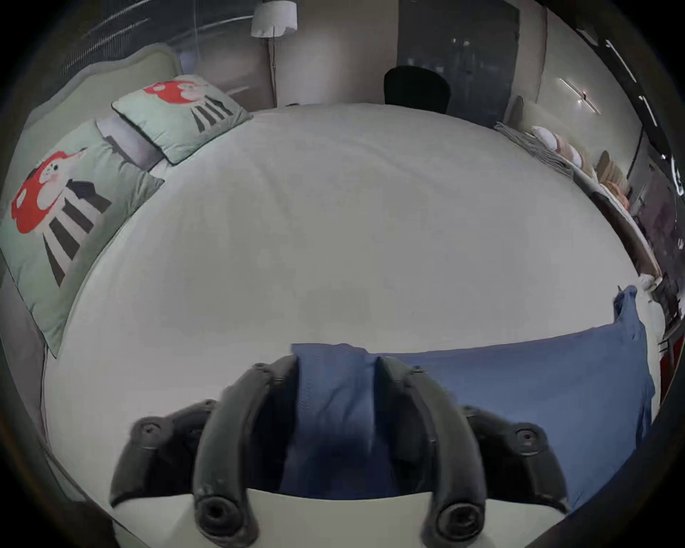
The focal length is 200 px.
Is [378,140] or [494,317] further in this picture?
[378,140]

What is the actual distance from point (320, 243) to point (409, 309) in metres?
0.089

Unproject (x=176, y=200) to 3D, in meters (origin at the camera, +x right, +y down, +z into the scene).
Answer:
(-0.268, -0.118, 0.239)

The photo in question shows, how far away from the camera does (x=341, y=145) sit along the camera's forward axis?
310 mm

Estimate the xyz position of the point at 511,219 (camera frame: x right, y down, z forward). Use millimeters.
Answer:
(217, -69, 196)

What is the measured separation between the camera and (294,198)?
0.209 m

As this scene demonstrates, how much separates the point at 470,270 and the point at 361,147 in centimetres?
27.2

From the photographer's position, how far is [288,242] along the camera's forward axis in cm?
17.0

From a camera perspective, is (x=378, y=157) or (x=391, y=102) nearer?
(x=378, y=157)

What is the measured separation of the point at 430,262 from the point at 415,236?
2.9 centimetres

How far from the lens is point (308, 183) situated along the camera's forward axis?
22.7 cm

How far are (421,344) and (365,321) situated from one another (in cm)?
3.9

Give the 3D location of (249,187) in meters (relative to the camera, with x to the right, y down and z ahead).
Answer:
(-0.123, -0.113, 0.233)

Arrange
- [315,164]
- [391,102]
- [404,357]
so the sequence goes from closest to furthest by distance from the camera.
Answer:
[404,357], [315,164], [391,102]

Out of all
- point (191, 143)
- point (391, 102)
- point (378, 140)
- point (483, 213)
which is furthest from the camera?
point (391, 102)

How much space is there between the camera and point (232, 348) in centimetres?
11.6

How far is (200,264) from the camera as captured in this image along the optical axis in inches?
6.23

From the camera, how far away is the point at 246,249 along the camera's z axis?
0.167 metres

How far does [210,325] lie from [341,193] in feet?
0.593

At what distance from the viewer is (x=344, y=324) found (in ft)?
0.415

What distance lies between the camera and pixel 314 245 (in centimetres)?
16.7

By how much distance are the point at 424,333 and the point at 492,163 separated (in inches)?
16.85

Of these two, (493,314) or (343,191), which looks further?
(343,191)
